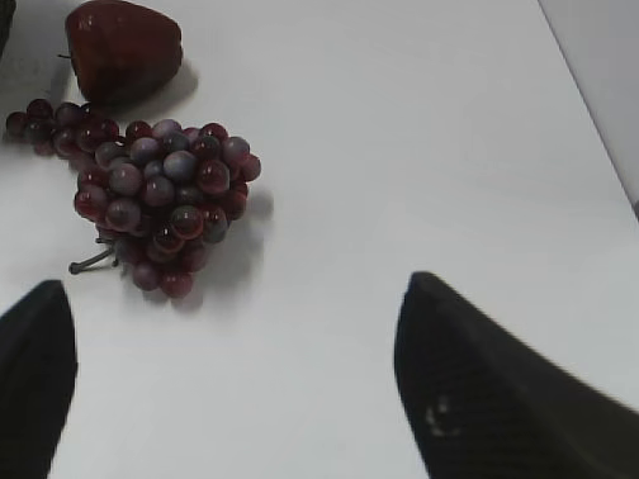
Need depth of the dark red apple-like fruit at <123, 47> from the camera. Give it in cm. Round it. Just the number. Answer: 43
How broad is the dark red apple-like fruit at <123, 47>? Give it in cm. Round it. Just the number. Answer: 8
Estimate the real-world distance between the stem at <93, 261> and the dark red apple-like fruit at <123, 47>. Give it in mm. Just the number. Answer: 152
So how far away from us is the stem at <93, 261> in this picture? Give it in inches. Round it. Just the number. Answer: 15
